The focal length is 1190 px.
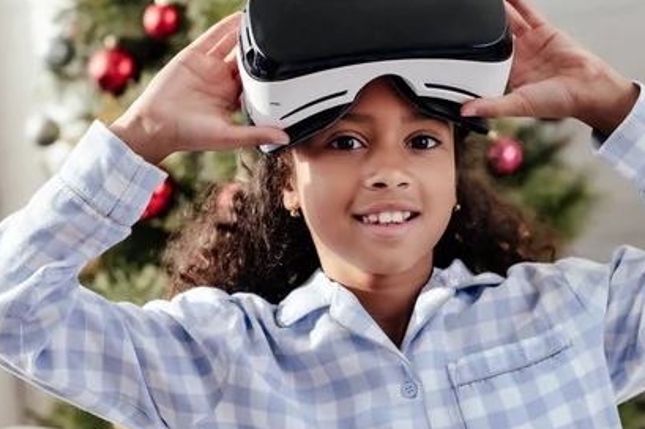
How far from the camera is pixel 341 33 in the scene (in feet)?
3.32

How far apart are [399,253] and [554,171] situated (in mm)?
966

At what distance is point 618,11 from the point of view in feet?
7.84

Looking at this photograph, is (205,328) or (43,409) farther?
(43,409)

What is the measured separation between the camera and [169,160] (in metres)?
1.92

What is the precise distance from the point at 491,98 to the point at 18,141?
1.93 meters

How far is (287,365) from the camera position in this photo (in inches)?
44.0

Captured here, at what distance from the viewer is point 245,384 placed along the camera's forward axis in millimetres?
1083

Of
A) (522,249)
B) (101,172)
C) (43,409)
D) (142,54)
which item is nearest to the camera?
(101,172)

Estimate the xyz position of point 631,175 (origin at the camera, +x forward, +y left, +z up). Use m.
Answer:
(1.09, -0.29, 0.04)

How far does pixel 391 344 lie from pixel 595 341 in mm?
194

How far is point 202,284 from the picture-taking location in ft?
4.32

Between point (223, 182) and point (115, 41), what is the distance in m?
0.60

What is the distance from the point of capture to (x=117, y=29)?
2.04 meters

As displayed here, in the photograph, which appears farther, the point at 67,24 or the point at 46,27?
the point at 46,27

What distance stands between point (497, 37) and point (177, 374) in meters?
0.41

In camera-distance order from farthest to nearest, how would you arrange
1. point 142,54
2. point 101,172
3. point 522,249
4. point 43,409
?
point 43,409 > point 142,54 > point 522,249 > point 101,172

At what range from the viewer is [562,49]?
113cm

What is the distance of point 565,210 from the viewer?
1.97m

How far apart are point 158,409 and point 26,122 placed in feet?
5.95

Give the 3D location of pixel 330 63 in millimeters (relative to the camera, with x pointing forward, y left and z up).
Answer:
(1012, -7, 128)

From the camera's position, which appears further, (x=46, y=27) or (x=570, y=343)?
(x=46, y=27)

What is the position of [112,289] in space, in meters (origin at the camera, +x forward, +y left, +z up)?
(1.95, 0.34, -0.12)
